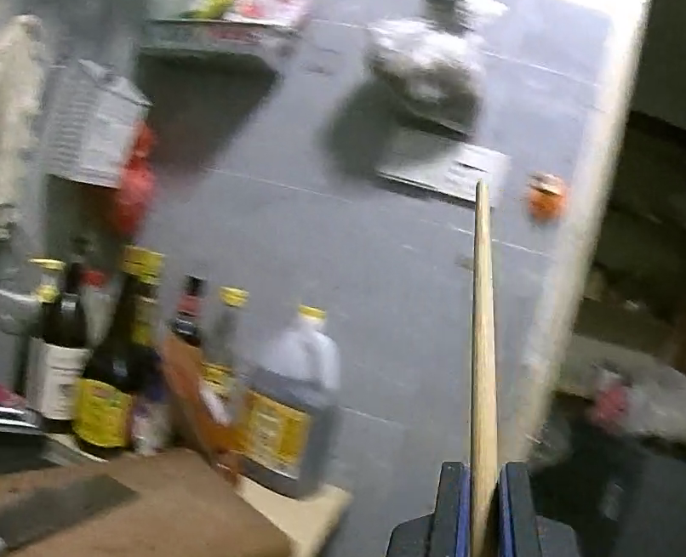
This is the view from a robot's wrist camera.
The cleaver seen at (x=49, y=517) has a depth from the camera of 398 mm.
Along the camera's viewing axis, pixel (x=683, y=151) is 1834 mm out.
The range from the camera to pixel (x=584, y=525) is 1151 mm.
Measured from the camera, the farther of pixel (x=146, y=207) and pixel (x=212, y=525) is pixel (x=146, y=207).
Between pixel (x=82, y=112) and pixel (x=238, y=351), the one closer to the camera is pixel (x=82, y=112).
